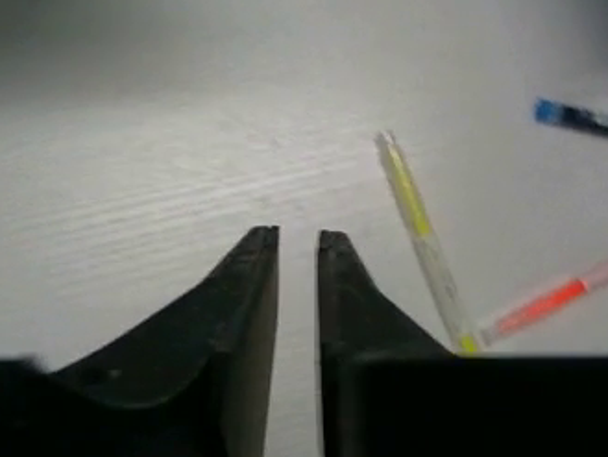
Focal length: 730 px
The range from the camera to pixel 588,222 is thirty-five centimetres.
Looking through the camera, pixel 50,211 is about thirty-three centimetres away.
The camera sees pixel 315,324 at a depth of thirty-three centimetres.
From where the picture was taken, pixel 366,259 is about thirty-four centimetres away.
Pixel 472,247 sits thirty-five centimetres from the camera.
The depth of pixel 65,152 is thirty-three centimetres.
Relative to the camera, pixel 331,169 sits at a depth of thirty-four centimetres.
